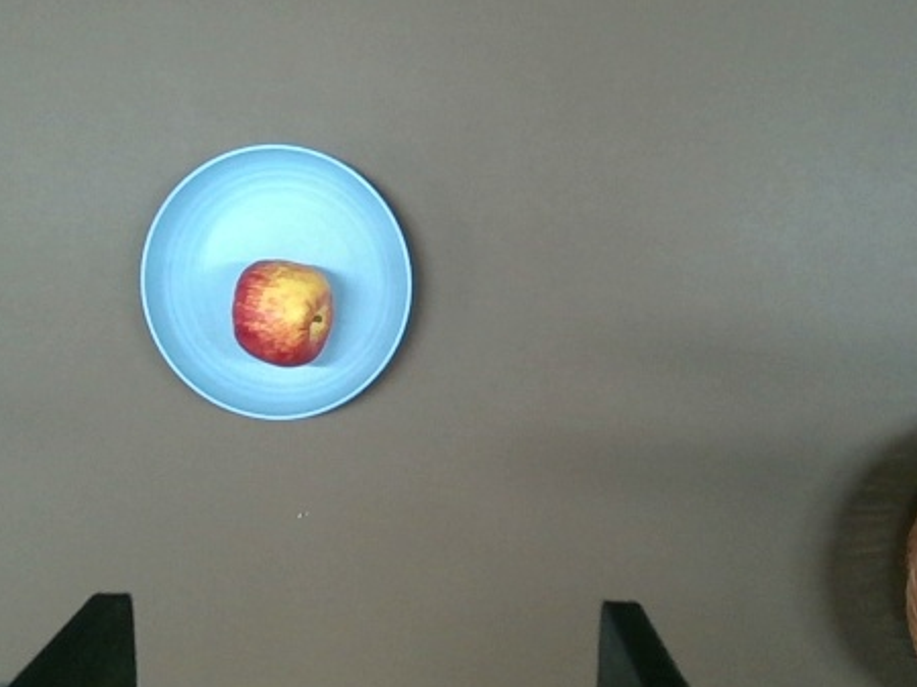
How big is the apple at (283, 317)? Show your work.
Actual size: about 7.2 cm
Edges: (283, 259), (283, 365)
Apparent size = 365 - 259 = 106 px
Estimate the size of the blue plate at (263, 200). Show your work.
Actual size: about 20.0 cm
Edges: (276, 145), (276, 418)
Apparent size = 418 - 145 = 273 px
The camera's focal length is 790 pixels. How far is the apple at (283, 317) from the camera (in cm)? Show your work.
Depth = focal length * actual size / apparent size = 790 * 7.2 / 106 = 53.7 cm
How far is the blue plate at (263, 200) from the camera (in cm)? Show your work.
Depth = focal length * actual size / apparent size = 790 * 20.0 / 273 = 57.9 cm
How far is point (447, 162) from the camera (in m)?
0.581
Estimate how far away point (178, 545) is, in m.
0.624
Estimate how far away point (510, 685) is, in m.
0.623
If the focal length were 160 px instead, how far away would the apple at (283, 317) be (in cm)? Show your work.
Depth = focal length * actual size / apparent size = 160 * 7.2 / 106 = 10.9 cm
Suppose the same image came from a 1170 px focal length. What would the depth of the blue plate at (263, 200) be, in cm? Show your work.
Depth = focal length * actual size / apparent size = 1170 * 20.0 / 273 = 85.7 cm
